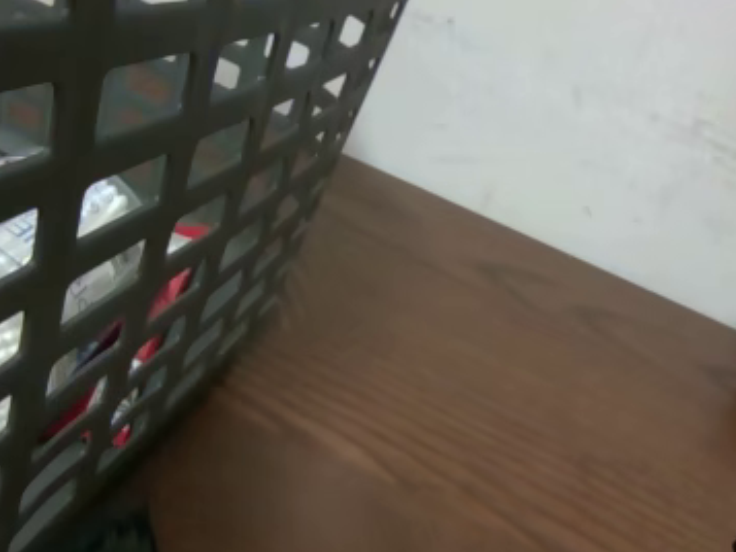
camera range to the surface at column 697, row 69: 20.4 inches
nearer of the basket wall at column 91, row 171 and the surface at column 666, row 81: the basket wall at column 91, row 171
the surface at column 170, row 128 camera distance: 5.8 inches
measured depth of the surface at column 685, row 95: 20.8 inches
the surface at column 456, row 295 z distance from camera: 19.1 inches
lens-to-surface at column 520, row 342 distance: 18.0 inches
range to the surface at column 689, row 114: 21.0 inches
